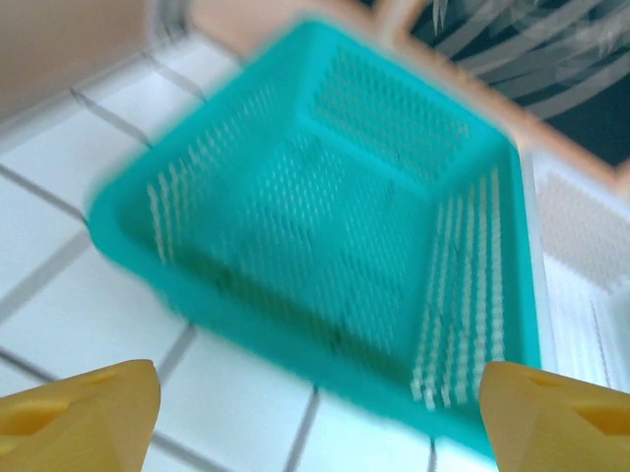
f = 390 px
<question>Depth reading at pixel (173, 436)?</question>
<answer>approx. 228 mm</answer>
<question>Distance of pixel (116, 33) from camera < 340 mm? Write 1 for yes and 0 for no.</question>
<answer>0</answer>
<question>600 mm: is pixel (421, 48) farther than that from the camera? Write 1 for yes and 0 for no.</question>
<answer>0</answer>
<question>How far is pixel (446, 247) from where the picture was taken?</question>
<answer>approx. 382 mm</answer>
